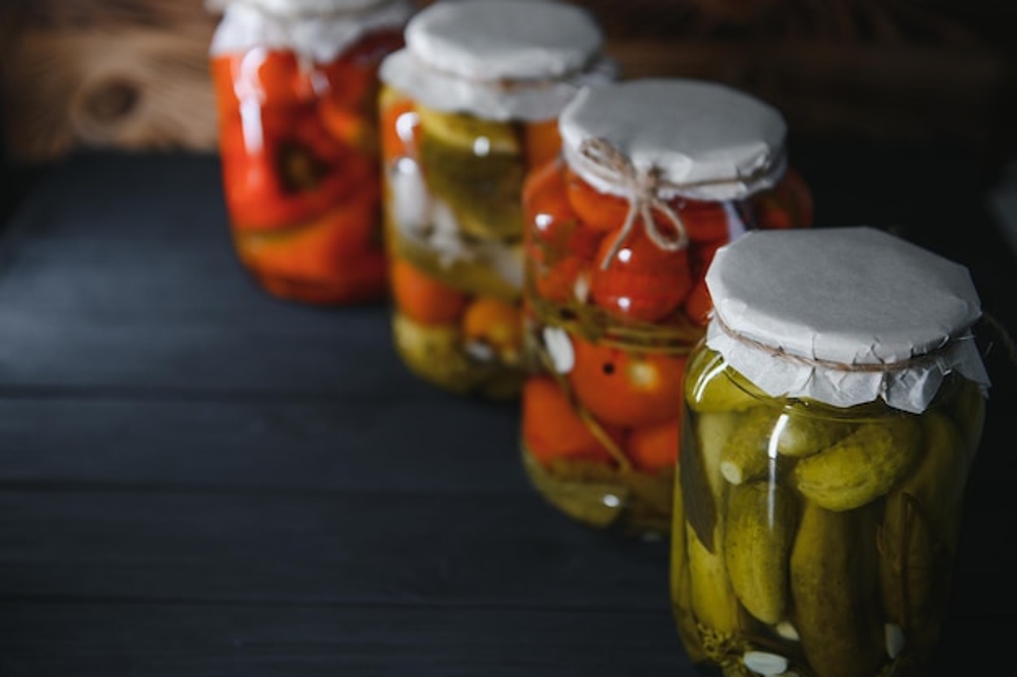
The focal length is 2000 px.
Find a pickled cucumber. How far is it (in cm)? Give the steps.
Location: (923, 533)
Endpoints: (908, 642), (943, 416)
Apparent size = sqrt((943 - 908)^2 + (642 - 416)^2) = 229 px
True size: about 7.8 cm
Distance from the camera = focal length * true size / apparent size = 2000 * 7.8 / 229 = 68.1 cm
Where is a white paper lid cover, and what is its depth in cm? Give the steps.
Location: (843, 317)
Endpoints: (710, 294), (970, 336)
Apparent size = sqrt((970 - 710)^2 + (336 - 294)^2) = 263 px
True size: about 8.8 cm
Distance from the camera = focal length * true size / apparent size = 2000 * 8.8 / 263 = 66.9 cm
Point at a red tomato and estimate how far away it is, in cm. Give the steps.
Location: (627, 383)
Endpoints: (569, 372), (679, 398)
Apparent size = sqrt((679 - 569)^2 + (398 - 372)^2) = 113 px
True size: about 4.4 cm
Distance from the camera = focal length * true size / apparent size = 2000 * 4.4 / 113 = 77.9 cm
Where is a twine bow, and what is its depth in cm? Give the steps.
Location: (636, 195)
Endpoints: (592, 138), (673, 250)
Apparent size = sqrt((673 - 592)^2 + (250 - 138)^2) = 138 px
True size: about 5.2 cm
Distance from the camera = focal length * true size / apparent size = 2000 * 5.2 / 138 = 75.4 cm
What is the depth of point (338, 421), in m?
0.887
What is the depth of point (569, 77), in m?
0.838
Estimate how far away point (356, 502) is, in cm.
83.1
